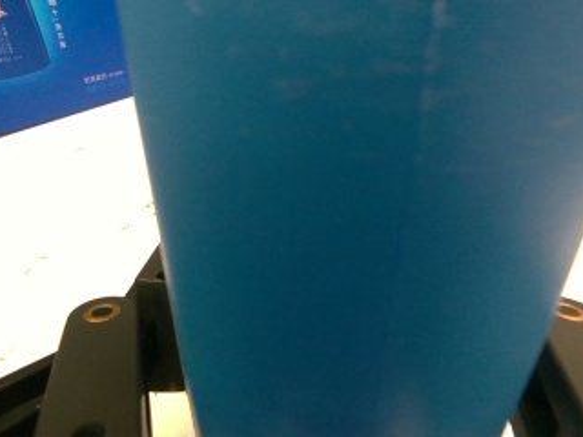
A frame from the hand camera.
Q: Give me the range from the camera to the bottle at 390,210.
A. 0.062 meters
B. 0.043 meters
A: B.
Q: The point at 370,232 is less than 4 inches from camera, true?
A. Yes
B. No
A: A.
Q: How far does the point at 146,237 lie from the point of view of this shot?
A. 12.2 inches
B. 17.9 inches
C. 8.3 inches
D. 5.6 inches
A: C.
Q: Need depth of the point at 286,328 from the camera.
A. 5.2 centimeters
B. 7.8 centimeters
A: A.
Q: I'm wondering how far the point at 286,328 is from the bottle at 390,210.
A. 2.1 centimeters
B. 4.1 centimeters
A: A.
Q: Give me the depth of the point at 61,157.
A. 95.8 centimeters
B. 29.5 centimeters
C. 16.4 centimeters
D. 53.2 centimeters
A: B.
